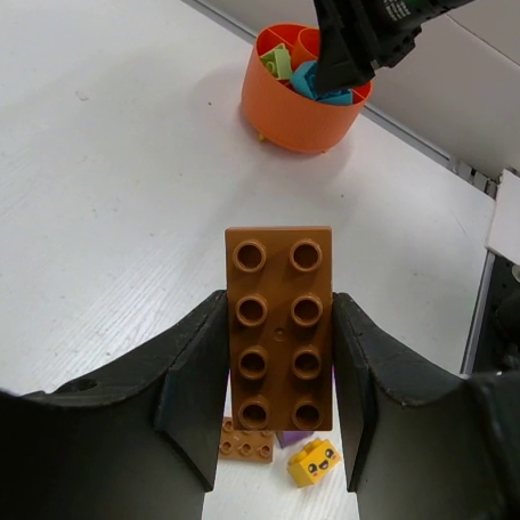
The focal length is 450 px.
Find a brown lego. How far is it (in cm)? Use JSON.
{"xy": [277, 266], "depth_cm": 13.7}
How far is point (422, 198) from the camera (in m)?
0.615
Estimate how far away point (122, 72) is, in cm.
54.1
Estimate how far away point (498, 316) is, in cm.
52.0
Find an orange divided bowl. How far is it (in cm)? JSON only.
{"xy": [298, 123], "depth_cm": 50.9}
